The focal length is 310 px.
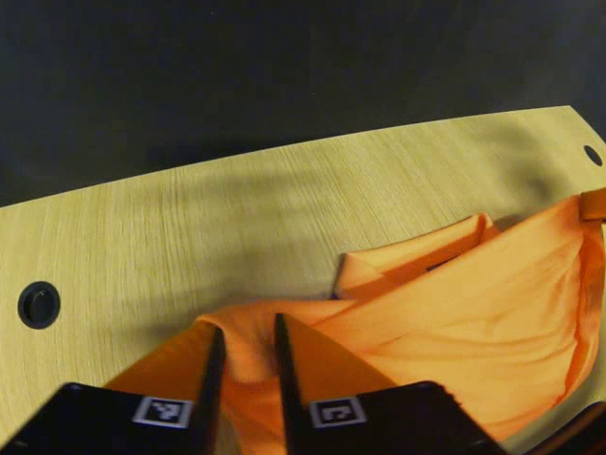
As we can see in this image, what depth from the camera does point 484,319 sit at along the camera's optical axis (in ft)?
0.782

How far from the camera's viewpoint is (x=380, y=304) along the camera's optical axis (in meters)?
0.220

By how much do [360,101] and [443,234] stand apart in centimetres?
17.3

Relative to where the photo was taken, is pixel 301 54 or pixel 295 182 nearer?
pixel 301 54

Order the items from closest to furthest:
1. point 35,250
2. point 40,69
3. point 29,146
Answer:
point 40,69 → point 29,146 → point 35,250

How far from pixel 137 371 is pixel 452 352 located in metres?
0.239

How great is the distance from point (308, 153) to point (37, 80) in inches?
11.06

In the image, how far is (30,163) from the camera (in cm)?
20.4

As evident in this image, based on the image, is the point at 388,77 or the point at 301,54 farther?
the point at 388,77

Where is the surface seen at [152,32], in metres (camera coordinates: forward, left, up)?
(0.144, 0.095, 0.144)

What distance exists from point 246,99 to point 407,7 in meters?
0.172

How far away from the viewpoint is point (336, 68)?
233 mm

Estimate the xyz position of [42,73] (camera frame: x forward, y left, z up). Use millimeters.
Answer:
(129, 181, 120)

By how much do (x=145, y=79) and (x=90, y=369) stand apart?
0.279m

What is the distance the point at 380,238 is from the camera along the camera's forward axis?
11.06 inches

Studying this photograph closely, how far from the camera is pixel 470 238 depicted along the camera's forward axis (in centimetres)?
27.7

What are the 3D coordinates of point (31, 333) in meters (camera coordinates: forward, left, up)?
(0.193, 0.252, -0.133)

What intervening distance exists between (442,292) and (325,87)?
8.97 inches

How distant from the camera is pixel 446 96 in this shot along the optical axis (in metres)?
0.321

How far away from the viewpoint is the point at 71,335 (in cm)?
20.3

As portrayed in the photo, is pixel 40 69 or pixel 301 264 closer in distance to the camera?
pixel 40 69

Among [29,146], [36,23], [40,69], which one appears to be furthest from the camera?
[29,146]

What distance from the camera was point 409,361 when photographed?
0.213 m
